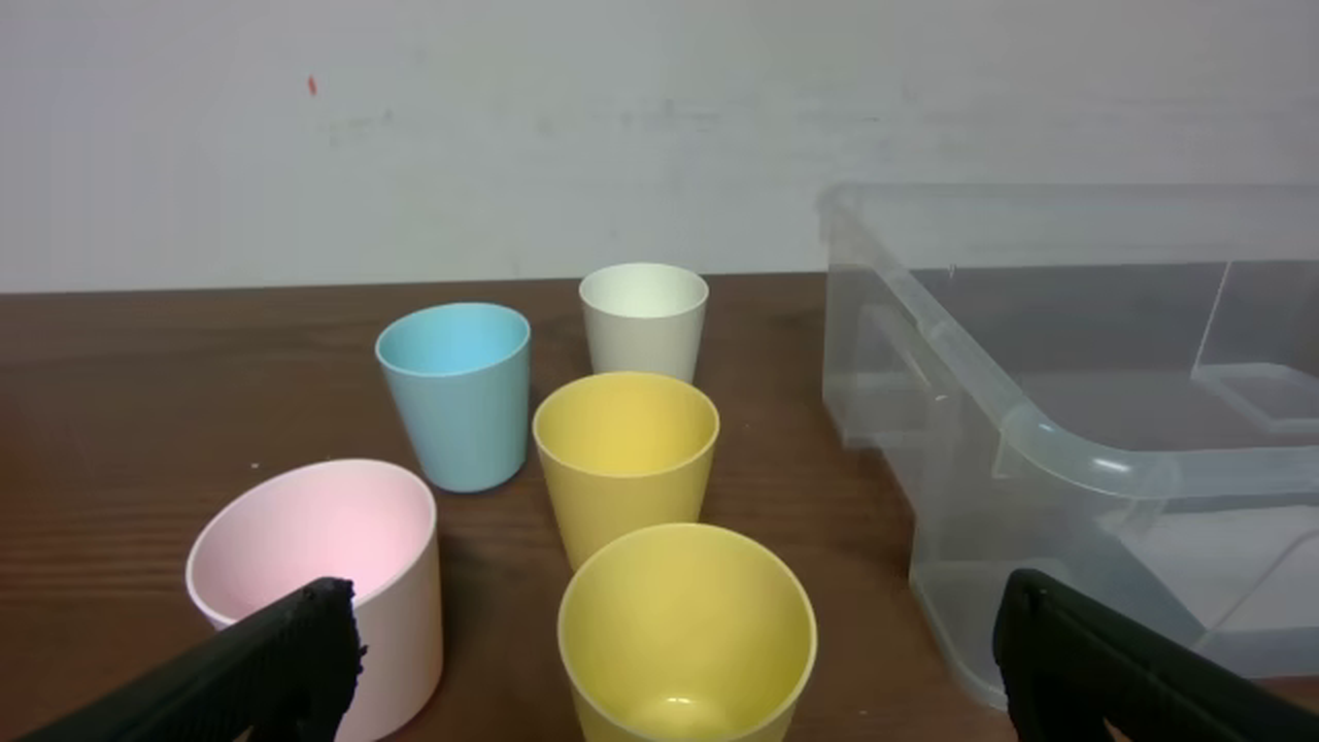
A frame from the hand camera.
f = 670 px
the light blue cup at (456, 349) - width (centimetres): 6.6
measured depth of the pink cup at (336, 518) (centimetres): 25.8
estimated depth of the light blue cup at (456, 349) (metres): 0.364
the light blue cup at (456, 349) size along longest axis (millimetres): 98
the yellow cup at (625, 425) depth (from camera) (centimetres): 31.8
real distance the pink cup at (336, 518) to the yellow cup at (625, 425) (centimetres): 12.8
